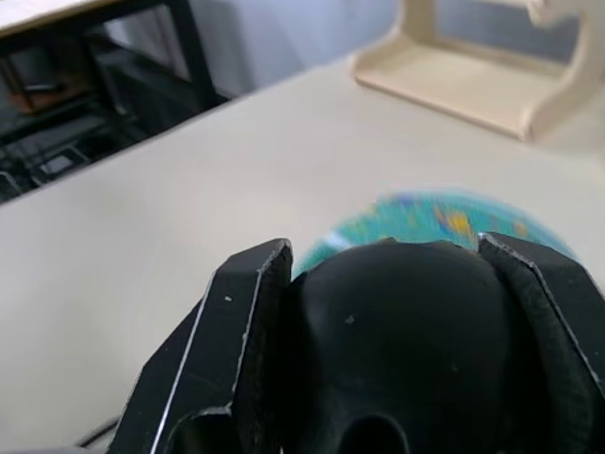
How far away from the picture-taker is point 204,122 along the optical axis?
0.763 m

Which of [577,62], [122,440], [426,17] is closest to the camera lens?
[122,440]

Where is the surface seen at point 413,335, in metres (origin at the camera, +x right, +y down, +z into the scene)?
(0.014, 0.014, 0.067)

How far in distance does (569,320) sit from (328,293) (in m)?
0.032

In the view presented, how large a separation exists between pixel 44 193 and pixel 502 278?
70.1 cm

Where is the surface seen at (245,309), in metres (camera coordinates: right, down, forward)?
(-0.008, 0.011, 0.070)

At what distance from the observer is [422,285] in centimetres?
7.2

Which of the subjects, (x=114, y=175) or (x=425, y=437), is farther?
(x=114, y=175)

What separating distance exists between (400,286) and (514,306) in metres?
0.017

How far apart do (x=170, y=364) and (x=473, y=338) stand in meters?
0.039

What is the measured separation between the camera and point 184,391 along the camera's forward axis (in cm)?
6.2

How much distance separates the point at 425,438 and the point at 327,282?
26 millimetres

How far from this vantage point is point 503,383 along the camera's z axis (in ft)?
0.214

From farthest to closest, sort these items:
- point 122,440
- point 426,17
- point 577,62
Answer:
point 426,17 → point 577,62 → point 122,440

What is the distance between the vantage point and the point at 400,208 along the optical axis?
0.277 m

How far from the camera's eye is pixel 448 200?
274 millimetres

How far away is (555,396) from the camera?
0.065 m

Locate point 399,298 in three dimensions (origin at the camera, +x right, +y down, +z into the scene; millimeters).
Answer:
(13, 10, 70)

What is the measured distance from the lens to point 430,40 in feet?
2.664

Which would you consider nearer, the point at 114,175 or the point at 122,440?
the point at 122,440

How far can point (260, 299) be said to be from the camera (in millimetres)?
73

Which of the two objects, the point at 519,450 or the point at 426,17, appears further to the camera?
the point at 426,17
